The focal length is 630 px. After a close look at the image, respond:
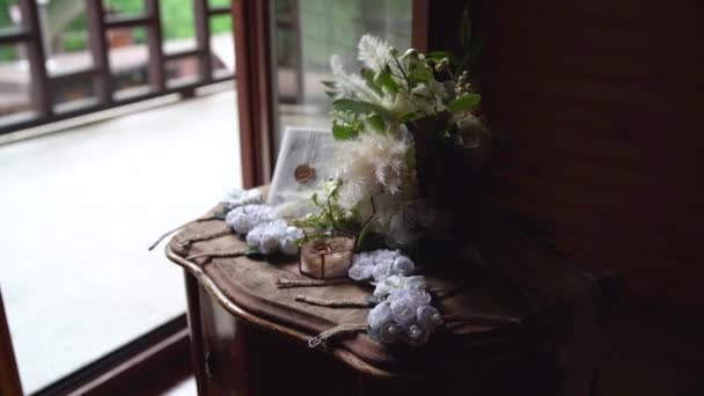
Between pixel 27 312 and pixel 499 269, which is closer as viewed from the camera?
pixel 499 269

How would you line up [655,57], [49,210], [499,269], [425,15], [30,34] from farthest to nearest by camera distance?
1. [30,34]
2. [49,210]
3. [655,57]
4. [425,15]
5. [499,269]

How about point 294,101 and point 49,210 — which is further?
point 49,210

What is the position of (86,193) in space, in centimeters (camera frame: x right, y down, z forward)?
(-158, -2, 375)

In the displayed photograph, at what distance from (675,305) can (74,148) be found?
3.89 meters

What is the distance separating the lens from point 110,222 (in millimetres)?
3387

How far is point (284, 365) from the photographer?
4.08 feet

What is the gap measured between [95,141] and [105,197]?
1074 mm

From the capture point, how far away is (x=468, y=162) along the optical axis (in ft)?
4.01

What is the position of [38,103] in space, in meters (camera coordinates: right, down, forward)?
(-2.35, -0.71, 4.75)

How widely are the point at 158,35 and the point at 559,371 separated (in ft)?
16.6

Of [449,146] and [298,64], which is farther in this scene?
[298,64]

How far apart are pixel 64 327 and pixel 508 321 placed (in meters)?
2.00

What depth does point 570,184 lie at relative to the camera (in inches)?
89.4

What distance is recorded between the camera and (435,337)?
1027mm

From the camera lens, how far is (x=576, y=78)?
84.7 inches

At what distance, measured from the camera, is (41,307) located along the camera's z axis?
261 centimetres

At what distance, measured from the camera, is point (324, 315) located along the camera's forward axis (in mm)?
1103

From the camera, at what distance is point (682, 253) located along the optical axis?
7.08ft

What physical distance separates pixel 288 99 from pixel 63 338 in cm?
127

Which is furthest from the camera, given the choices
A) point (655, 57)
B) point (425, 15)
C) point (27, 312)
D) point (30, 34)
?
point (30, 34)

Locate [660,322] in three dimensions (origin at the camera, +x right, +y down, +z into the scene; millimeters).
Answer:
(1084, 437, 2223)

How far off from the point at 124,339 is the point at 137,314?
19 cm
